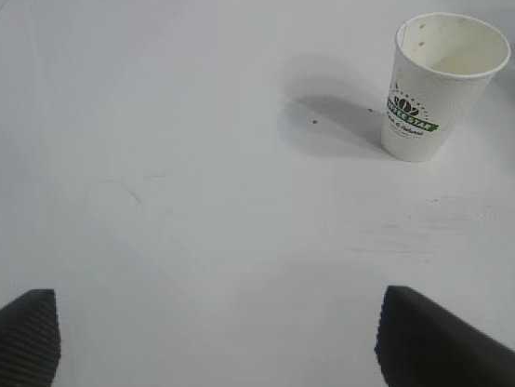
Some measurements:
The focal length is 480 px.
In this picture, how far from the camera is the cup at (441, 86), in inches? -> about 14.8 in
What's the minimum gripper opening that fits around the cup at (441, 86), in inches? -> about 3.0 in
